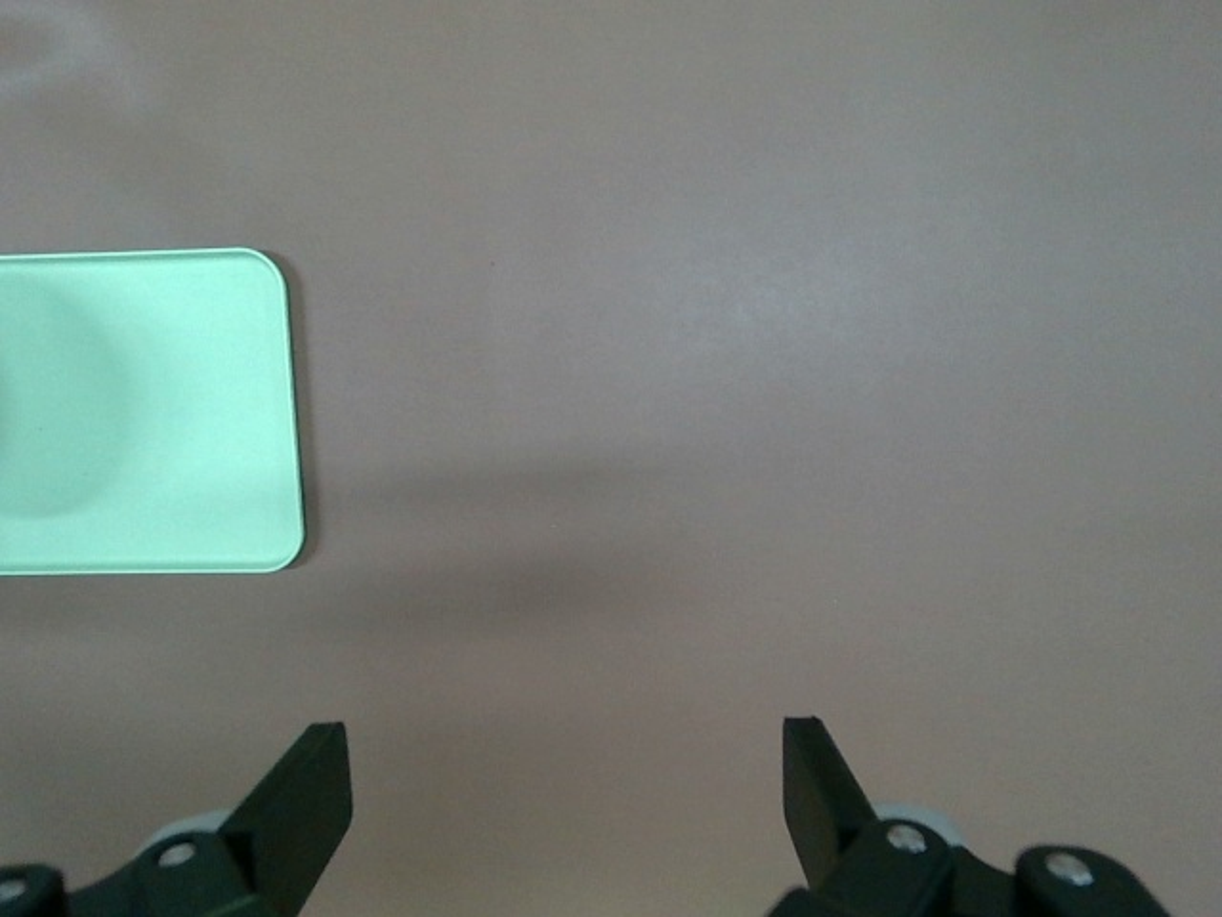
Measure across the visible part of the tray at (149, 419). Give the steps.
True size ~ 26.8 cm
Opposite edges: (148, 253), (152, 572)
Apparent size = sqrt((152 - 148)**2 + (572 - 253)**2) = 319 px
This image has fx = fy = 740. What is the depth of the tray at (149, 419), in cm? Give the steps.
Distance = focal length * true size / apparent size = 740 * 26.8 / 319 = 62.2 cm
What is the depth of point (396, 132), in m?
0.578
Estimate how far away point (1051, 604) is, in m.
0.599
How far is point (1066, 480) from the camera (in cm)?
58.5
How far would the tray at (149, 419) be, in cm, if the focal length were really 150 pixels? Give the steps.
Distance = focal length * true size / apparent size = 150 * 26.8 / 319 = 12.6 cm
